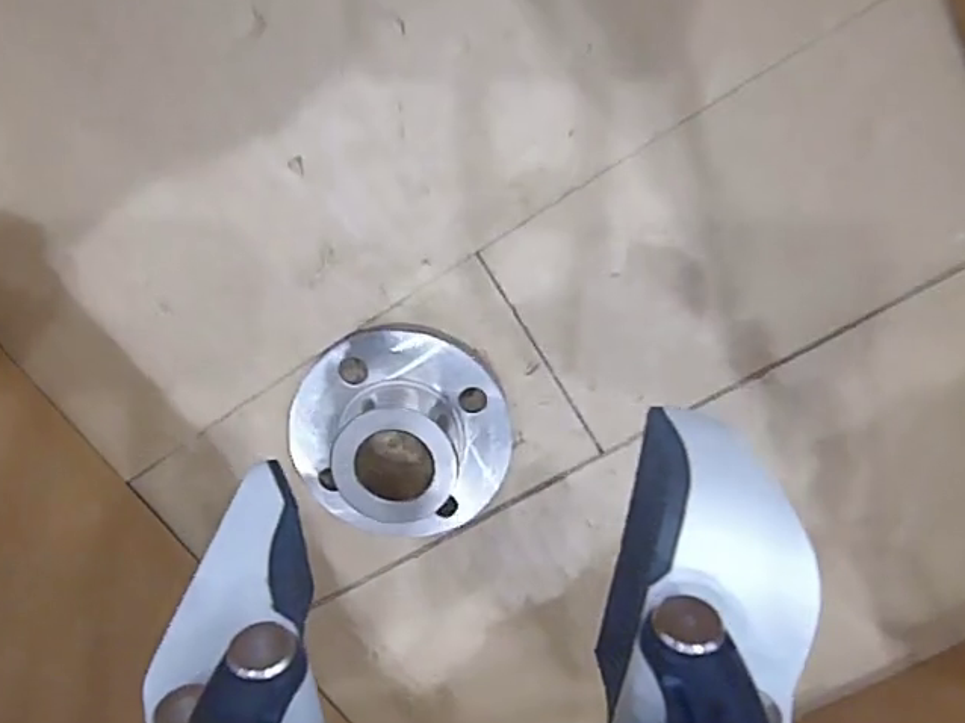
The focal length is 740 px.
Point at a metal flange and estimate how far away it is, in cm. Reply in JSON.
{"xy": [400, 422], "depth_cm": 17.9}
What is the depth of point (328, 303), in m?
0.18
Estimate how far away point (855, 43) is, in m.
0.16
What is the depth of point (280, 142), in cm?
16.7
